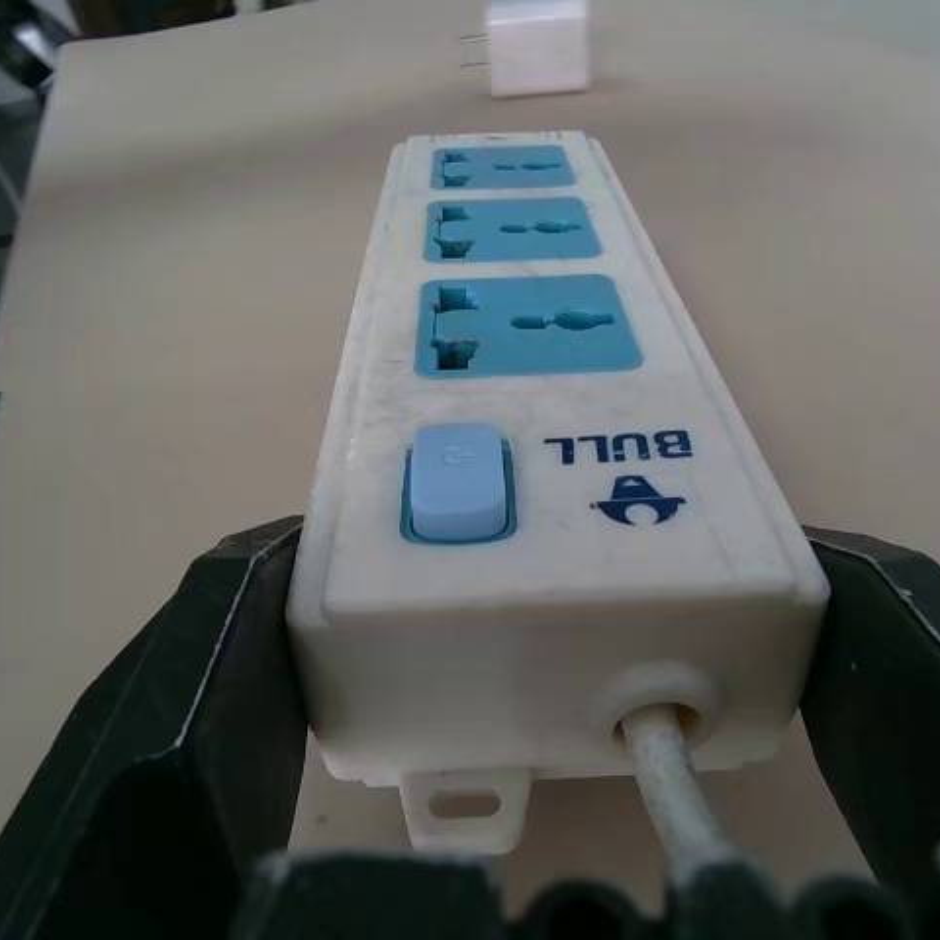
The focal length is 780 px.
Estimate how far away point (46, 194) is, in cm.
32.4
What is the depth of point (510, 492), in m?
0.088
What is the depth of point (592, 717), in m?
0.083
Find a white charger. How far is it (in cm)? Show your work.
Pixel: (535, 46)
Opposite edges: (486, 48), (588, 48)
Apparent size = 588 − 486 = 102 px
True size ≈ 4.5 cm
Distance from the camera = focal length × true size ÷ apparent size = 780 × 4.5 ÷ 102 = 34.4 cm
